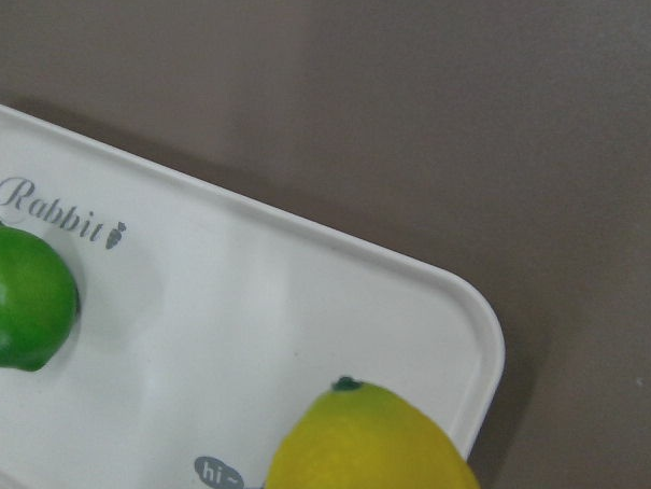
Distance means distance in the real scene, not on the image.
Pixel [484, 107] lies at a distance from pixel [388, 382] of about one hundred twenty-four millimetres.
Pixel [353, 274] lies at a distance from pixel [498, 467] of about one hundred four millimetres.
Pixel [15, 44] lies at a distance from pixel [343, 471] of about two hundred seventy-five millimetres.
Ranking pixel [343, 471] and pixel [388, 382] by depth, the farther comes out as pixel [388, 382].
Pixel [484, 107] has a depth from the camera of two hundred millimetres.
